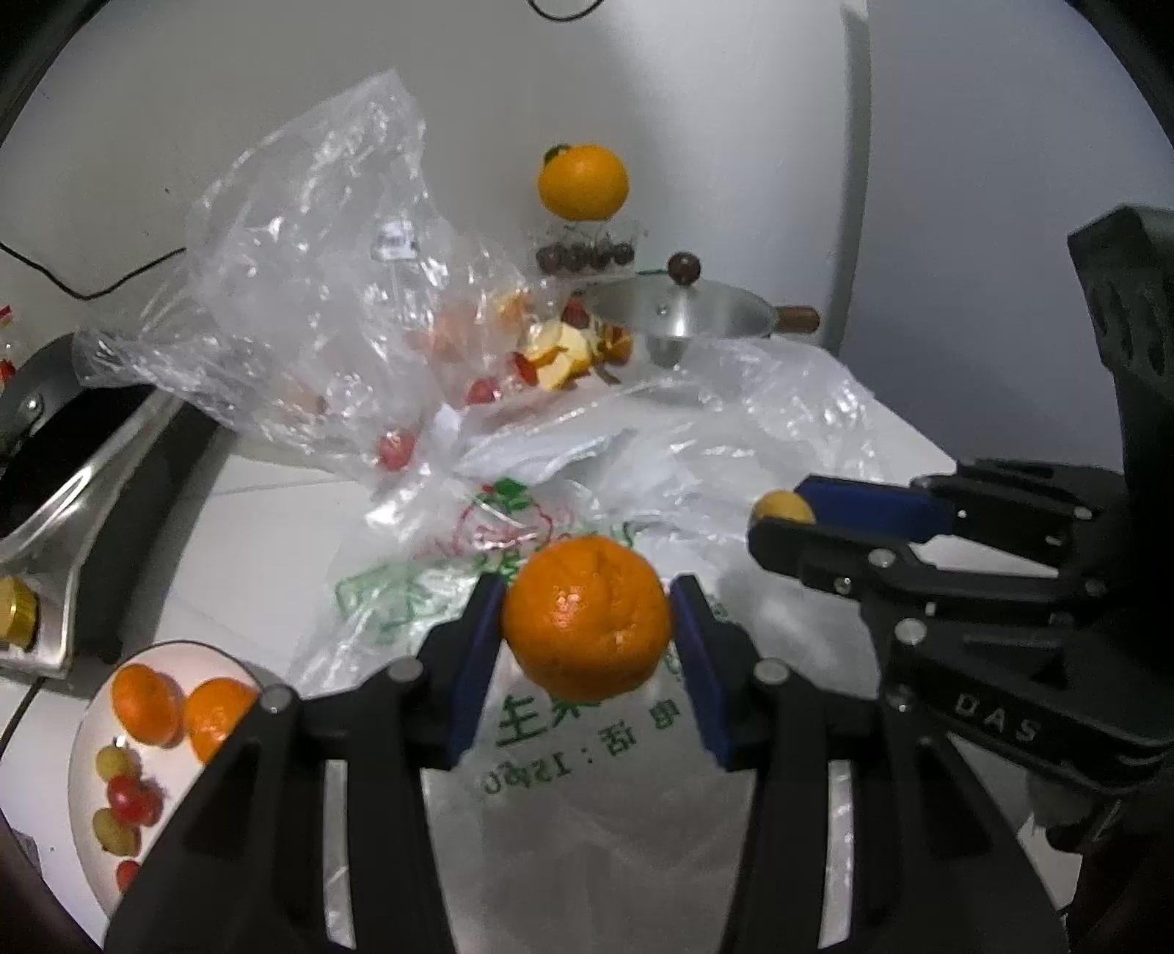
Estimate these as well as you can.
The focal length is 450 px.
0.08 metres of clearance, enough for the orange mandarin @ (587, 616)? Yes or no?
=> Yes.
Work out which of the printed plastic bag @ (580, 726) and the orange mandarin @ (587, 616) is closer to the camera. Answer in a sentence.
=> Pretty sure it's the orange mandarin.
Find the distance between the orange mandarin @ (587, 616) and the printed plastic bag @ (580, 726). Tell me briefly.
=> Best guess: 0.095 metres.
